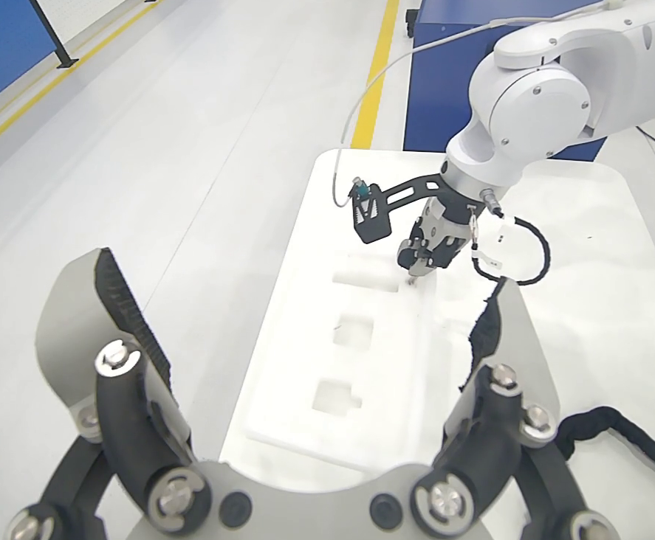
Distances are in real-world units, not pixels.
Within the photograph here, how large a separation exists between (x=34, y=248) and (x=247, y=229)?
99.0cm

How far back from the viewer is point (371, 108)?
192.3 centimetres

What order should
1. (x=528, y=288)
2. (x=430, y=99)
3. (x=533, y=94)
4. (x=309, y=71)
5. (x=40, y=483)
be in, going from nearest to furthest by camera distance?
1. (x=533, y=94)
2. (x=528, y=288)
3. (x=430, y=99)
4. (x=40, y=483)
5. (x=309, y=71)

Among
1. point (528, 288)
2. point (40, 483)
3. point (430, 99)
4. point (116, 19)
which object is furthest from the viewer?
point (116, 19)

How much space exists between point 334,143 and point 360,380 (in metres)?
1.536

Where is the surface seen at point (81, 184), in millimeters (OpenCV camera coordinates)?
(-1271, -440, 1736)

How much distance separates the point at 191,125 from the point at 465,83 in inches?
67.93

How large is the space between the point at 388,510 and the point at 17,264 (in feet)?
6.418

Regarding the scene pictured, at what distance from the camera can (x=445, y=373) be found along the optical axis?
47.2cm

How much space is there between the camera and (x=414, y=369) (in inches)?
17.32

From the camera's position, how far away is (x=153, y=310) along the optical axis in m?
1.264

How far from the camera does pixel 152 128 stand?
1.988 metres

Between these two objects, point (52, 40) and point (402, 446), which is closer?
point (402, 446)

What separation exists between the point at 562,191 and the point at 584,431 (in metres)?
0.438

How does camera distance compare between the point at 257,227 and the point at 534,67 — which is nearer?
the point at 534,67

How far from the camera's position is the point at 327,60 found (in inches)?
89.35

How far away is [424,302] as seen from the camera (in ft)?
1.630

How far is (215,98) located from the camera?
2120mm

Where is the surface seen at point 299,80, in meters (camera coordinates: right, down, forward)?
(-0.174, -1.177, 2.148)

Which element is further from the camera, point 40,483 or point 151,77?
point 151,77

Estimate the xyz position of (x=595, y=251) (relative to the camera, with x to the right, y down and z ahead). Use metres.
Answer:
(0.432, -0.029, 0.569)

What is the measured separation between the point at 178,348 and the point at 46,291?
679mm

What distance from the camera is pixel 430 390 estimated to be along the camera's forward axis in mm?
461
